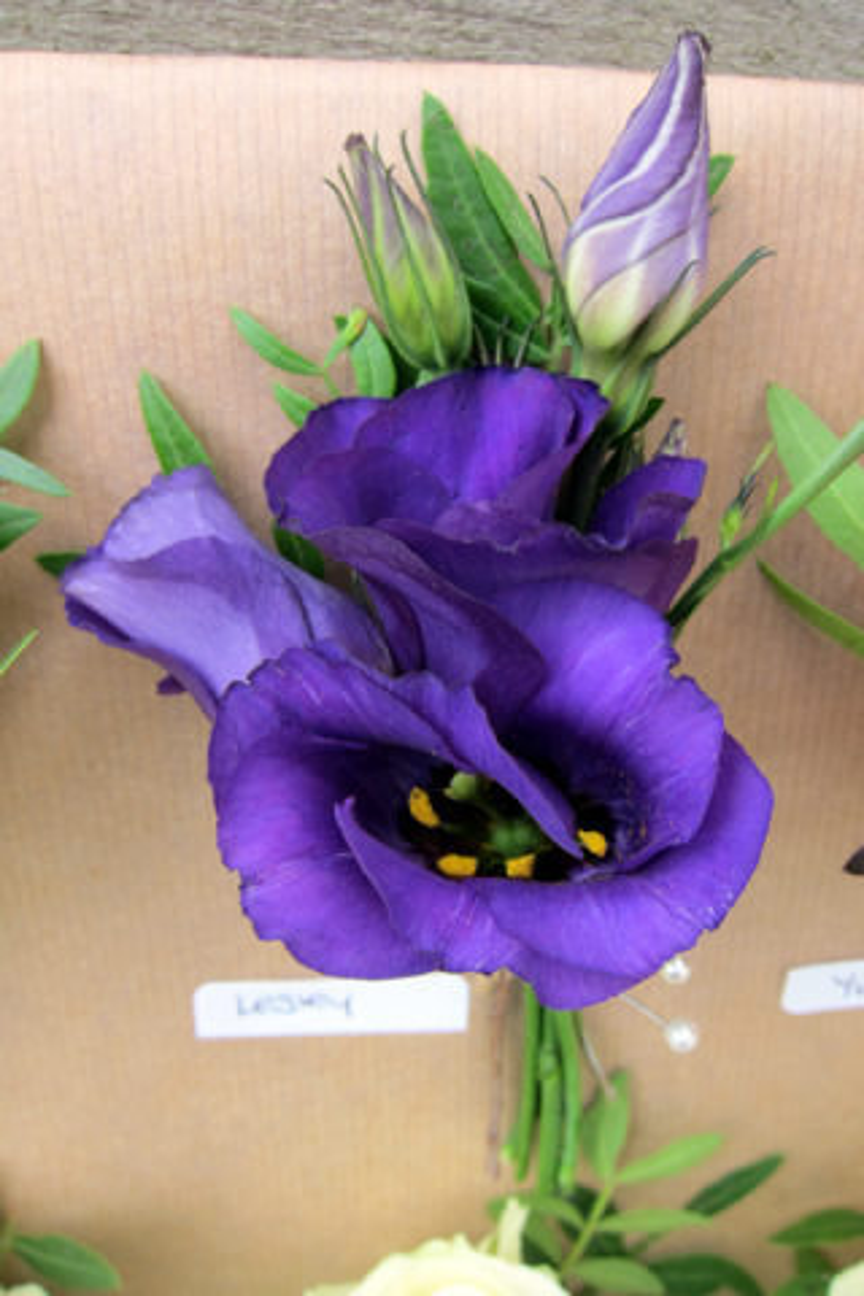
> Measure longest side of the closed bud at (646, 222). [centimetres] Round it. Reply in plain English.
The estimated length of the closed bud at (646, 222) is 4 centimetres.
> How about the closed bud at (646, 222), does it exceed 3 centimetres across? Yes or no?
No.
